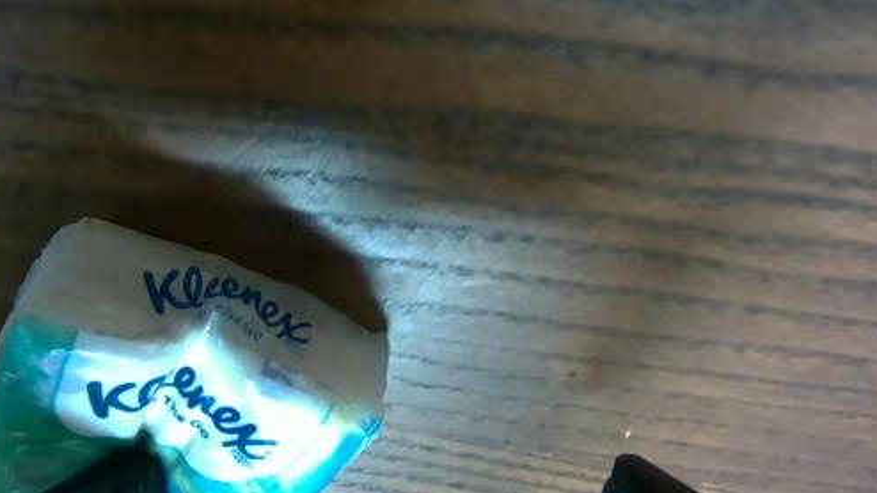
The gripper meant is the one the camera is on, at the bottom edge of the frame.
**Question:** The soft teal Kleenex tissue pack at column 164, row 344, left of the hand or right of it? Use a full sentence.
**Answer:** The side of the gripper that the soft teal Kleenex tissue pack at column 164, row 344 is on is the left.

